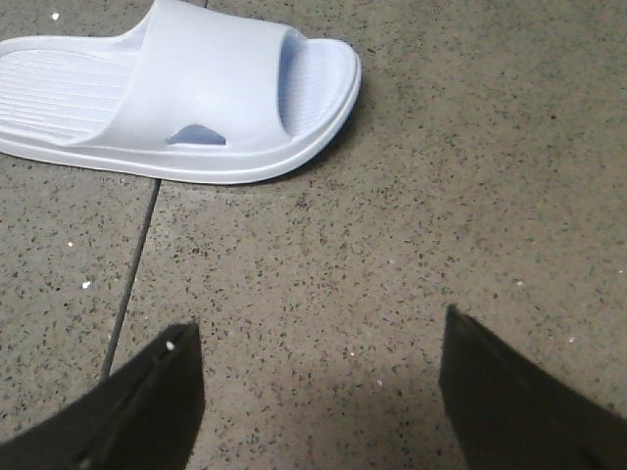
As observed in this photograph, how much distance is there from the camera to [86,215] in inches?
10.63

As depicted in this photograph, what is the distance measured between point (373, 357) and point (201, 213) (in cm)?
12.2

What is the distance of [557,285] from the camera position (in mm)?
245

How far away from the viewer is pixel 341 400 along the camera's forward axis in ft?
0.719

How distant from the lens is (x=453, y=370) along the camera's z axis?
0.107 meters

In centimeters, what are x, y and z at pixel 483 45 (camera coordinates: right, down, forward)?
(11.9, -12.2, 33.3)

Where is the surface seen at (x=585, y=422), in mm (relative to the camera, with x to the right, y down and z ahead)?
(39, 29, 70)

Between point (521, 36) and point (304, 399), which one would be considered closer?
point (304, 399)

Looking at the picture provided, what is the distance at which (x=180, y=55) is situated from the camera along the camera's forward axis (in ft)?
0.839

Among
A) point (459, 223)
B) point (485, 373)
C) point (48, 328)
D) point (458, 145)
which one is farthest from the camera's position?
point (458, 145)

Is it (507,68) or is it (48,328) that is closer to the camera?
(48,328)

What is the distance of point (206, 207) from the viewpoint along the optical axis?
0.273 meters

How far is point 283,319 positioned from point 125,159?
0.127 meters

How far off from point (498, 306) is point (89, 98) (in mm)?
252

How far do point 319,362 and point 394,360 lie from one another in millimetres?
35

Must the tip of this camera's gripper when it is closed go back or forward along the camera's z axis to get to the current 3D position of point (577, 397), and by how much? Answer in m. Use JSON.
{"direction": "back", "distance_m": 0.039}

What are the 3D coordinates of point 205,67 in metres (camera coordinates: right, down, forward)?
(-0.056, -0.083, 0.257)

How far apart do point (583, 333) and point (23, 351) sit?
0.268 meters

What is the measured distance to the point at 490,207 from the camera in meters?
0.269

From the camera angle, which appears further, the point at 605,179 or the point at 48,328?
the point at 605,179

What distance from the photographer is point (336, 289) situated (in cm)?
24.6

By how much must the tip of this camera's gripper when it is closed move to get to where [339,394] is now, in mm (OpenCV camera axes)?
(10, 46, 104)

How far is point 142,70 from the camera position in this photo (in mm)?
250

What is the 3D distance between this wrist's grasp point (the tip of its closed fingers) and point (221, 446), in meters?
0.122

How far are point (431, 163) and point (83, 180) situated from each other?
0.203 metres

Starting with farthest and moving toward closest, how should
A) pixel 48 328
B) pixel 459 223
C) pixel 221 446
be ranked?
pixel 459 223 → pixel 48 328 → pixel 221 446

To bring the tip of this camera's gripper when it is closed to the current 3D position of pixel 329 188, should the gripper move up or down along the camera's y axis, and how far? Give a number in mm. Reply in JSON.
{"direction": "up", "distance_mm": 52}
